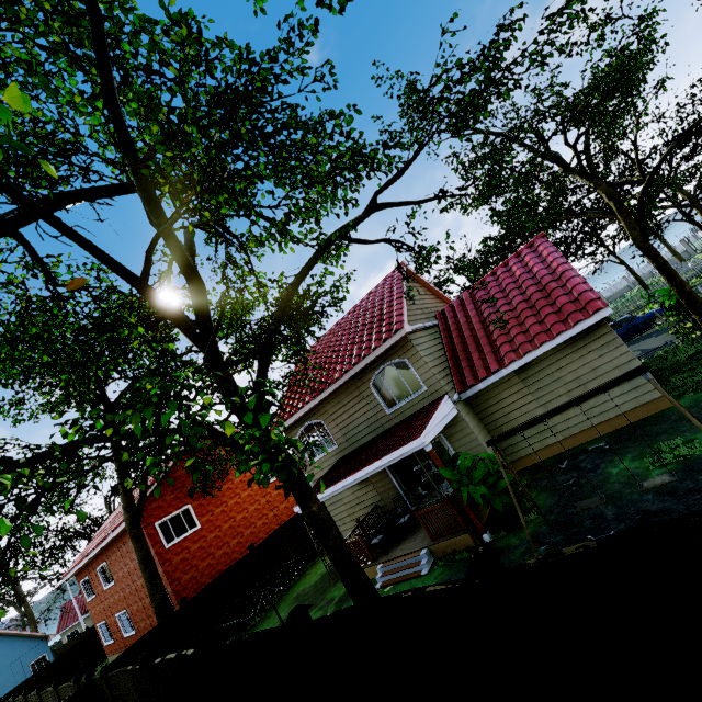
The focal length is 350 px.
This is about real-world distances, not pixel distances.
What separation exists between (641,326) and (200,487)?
27.0 m

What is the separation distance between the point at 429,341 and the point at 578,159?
9.34m

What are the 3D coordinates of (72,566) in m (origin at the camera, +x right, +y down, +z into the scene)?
(-17.73, 13.74, 22.38)

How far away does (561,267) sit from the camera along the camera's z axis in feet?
38.9

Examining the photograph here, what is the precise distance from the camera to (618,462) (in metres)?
8.88

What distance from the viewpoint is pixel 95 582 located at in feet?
74.0

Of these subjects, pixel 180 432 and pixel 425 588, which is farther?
pixel 180 432

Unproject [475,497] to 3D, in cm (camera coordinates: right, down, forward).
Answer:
(302, 356, 852)

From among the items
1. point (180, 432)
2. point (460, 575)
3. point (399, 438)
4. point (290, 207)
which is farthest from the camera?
point (399, 438)

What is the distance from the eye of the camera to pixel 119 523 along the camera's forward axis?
17.6 m

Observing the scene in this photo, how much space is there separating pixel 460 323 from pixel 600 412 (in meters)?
5.84

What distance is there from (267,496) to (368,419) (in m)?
13.1

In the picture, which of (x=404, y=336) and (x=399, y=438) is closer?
(x=399, y=438)

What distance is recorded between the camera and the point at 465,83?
19.9ft

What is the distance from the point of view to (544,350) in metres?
11.0

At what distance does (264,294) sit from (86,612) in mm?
67476

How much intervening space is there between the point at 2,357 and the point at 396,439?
42.7ft

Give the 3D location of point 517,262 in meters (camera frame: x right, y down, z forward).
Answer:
(6.49, -3.45, 13.71)

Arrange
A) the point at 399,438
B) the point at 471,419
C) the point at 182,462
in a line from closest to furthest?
the point at 399,438 → the point at 471,419 → the point at 182,462

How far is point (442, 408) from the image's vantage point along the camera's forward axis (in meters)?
11.4

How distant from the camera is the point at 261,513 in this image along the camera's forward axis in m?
22.4

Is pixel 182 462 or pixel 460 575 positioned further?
pixel 182 462

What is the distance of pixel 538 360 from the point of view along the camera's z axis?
11.6 meters
